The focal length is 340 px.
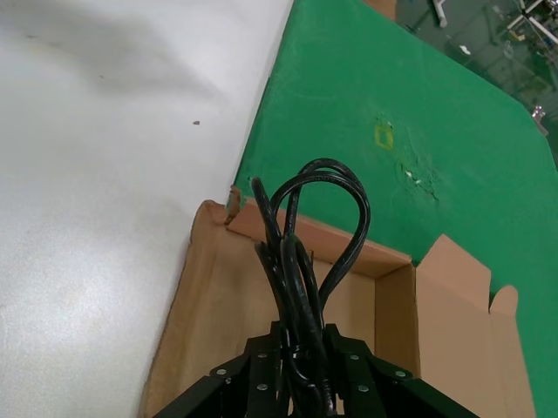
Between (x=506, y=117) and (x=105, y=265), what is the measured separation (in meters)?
0.739

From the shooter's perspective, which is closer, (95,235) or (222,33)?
(95,235)

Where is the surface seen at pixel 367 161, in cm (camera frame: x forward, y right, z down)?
(43.9, 11.1, -6.4)

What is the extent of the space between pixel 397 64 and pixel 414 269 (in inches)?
15.49

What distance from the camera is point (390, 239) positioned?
1.312 feet

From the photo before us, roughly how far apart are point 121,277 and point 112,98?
6.91 inches

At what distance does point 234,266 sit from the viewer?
299mm

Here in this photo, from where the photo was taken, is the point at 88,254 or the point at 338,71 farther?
the point at 338,71

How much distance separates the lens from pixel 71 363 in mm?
231

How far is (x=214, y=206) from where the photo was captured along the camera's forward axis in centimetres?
27.2

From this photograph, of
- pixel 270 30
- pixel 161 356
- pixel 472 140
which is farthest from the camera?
pixel 472 140

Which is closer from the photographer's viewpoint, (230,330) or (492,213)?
(230,330)

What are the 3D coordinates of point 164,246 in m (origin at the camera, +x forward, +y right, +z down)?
(0.290, -0.099, 0.030)

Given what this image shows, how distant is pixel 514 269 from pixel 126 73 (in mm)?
556

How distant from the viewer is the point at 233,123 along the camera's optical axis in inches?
14.81

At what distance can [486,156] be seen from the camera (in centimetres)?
57.4

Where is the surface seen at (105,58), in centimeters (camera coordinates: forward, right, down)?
(34.3, -17.8, -15.5)

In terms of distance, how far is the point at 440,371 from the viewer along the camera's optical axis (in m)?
0.310

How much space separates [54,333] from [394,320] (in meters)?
0.280

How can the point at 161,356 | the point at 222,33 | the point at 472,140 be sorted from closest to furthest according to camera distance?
the point at 161,356 → the point at 222,33 → the point at 472,140

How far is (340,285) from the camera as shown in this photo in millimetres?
343

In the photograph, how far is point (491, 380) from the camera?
1.227ft

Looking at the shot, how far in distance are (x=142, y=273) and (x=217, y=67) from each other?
25.6 cm
